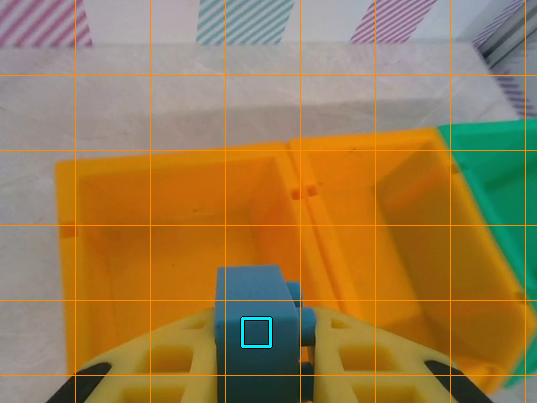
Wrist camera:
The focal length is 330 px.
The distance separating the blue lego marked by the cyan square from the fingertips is 0.9 inches.
